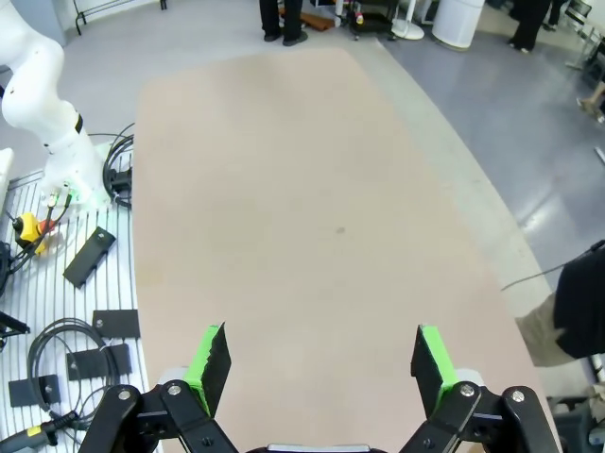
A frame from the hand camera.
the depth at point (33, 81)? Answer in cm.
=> about 45.3 cm
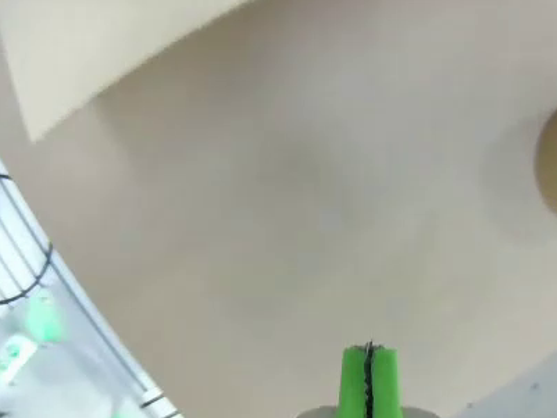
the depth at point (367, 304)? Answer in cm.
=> about 41.1 cm
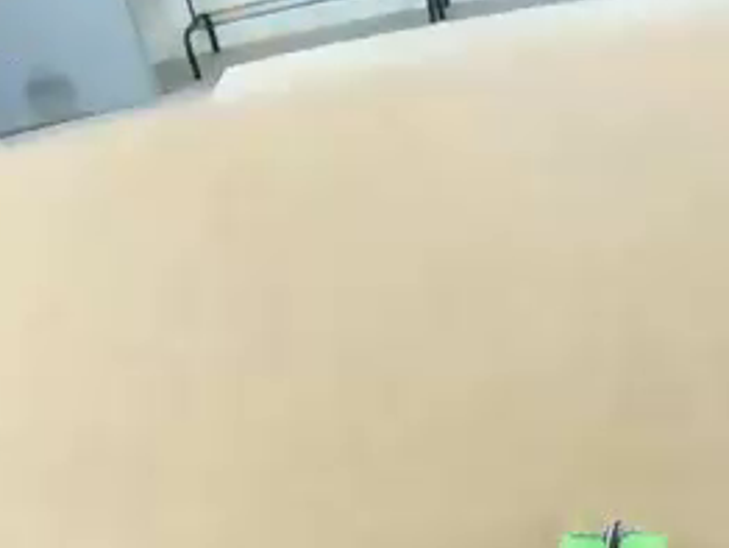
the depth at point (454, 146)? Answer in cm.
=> about 17.5 cm
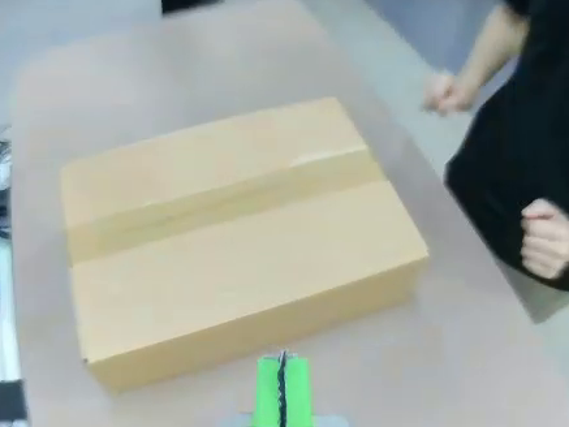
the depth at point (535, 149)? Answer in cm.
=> about 62.1 cm
